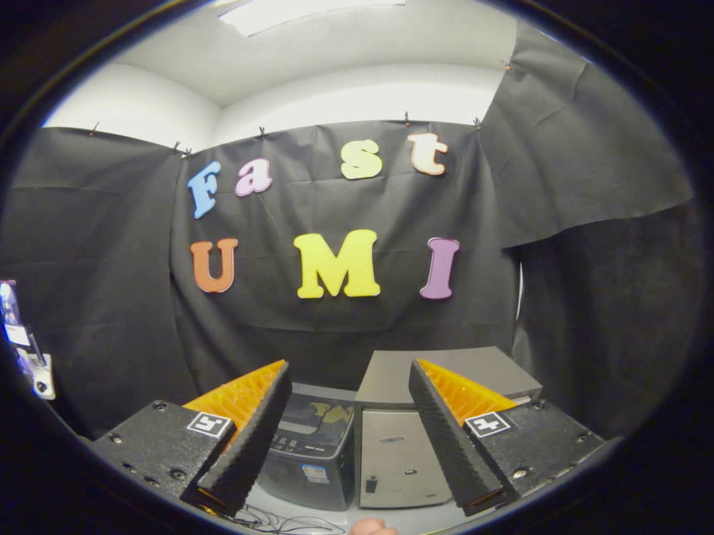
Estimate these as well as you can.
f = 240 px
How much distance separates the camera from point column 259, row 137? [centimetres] about 111.2 cm
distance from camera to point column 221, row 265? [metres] about 1.092 m
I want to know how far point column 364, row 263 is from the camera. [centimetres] about 99.3 cm
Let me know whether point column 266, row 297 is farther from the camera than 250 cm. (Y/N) N
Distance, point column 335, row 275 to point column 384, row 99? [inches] about 47.1 in
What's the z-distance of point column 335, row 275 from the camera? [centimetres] about 100.5 cm
